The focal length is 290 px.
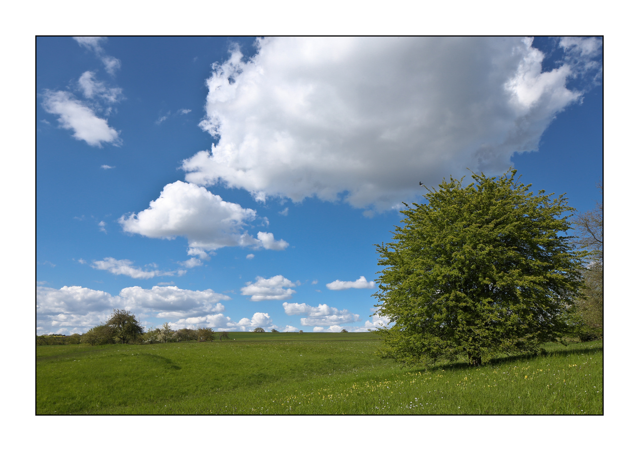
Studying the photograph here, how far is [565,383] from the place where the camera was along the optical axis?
9.69 m

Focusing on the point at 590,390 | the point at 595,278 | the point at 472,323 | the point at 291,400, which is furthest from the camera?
the point at 595,278

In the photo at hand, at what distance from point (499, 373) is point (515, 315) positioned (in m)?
3.38

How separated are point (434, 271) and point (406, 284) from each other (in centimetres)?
176

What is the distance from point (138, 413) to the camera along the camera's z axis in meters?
14.3

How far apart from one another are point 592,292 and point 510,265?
2006 cm

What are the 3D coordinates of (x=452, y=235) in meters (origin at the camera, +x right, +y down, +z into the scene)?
(7.53, 0.56, 16.44)

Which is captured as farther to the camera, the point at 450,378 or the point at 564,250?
the point at 564,250

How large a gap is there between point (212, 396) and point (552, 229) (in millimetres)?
23301

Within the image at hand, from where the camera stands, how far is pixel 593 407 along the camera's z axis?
27.0 ft

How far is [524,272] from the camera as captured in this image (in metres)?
16.4

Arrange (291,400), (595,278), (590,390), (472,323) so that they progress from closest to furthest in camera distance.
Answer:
(590,390) → (291,400) → (472,323) → (595,278)

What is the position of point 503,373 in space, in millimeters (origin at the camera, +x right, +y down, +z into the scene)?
(8090, 6521, 12727)

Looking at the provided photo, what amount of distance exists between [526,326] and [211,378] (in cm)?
2351

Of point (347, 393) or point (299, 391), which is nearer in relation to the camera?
point (347, 393)

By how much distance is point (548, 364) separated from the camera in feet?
43.6

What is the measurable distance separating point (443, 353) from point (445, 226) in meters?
7.44

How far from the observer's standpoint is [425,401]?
1002 centimetres

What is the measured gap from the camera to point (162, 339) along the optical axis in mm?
52188

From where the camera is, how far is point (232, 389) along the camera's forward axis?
76.5 ft

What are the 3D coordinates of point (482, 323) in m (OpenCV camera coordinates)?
(8.76, 5.27, 15.58)

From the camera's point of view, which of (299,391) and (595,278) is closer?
(299,391)

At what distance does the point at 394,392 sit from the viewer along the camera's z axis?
12.2m
